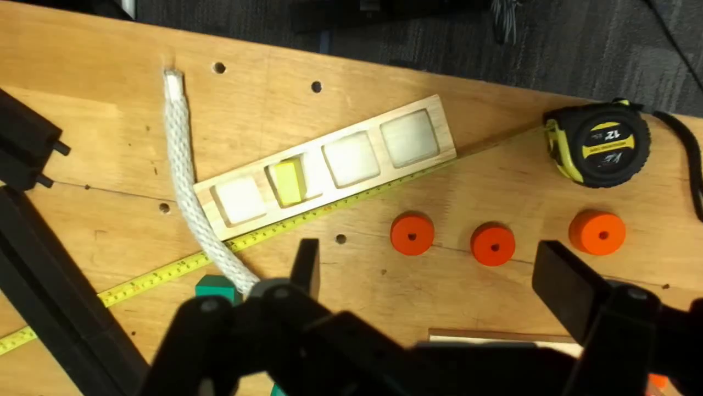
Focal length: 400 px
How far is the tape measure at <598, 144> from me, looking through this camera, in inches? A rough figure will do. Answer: roughly 12 inches
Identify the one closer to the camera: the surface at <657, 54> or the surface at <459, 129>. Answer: the surface at <459, 129>
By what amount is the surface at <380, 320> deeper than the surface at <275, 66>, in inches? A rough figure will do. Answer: roughly 2 inches
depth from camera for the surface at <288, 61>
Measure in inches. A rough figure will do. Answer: roughly 13 inches
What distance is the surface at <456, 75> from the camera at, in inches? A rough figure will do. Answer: roughly 46 inches
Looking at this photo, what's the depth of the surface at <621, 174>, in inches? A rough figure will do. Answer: roughly 12 inches
